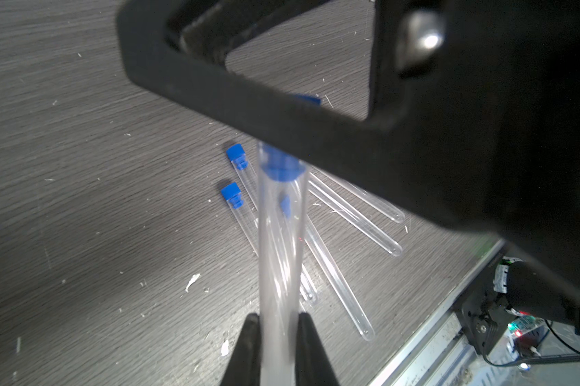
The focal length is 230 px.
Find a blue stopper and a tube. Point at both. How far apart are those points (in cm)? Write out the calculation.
Blue stopper: at (230, 193), depth ≈ 20.5 cm
Tube: at (360, 223), depth ≈ 25.4 cm
Offset in the image plane ≈ 13.8 cm
Depth offset = 25.4 - 20.5 = 4.9 cm
Straight-line distance = √(offset in the image plane² + depth offset²) = √(13.8² + 4.9²) = 14.6 cm
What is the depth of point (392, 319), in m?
0.254
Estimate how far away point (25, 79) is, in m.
0.172
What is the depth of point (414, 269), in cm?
27.3
